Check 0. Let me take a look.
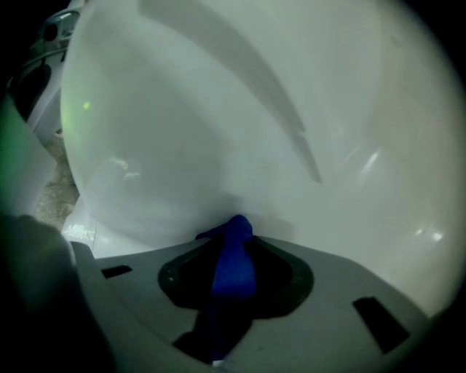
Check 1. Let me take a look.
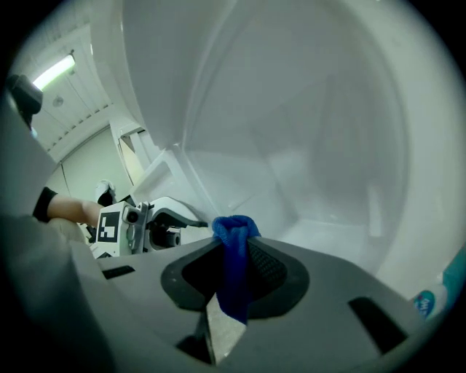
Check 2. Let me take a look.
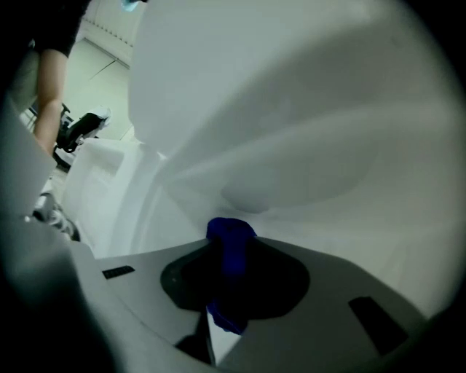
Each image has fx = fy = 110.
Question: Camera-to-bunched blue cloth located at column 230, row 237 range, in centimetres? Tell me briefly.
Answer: Close to 10.0 cm.

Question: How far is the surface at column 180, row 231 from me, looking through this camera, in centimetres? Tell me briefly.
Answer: Roughly 9.0 cm.

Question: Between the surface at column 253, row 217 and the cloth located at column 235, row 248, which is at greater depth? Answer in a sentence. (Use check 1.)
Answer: The surface at column 253, row 217 is further.

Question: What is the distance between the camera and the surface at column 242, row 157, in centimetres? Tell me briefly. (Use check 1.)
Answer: 24.4 cm or so.

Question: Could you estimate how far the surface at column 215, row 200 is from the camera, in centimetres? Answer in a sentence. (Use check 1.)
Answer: It's about 21.8 cm away.

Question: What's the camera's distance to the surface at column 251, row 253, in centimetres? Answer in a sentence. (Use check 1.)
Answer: It's 9.2 cm away.

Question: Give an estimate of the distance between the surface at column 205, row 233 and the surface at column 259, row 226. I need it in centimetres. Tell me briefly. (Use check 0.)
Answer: roughly 5.1 cm

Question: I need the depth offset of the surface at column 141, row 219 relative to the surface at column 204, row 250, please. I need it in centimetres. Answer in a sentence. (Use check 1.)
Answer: It's 6.6 cm deeper.

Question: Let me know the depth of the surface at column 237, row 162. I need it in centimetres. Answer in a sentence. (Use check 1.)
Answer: Its depth is about 23.8 cm.

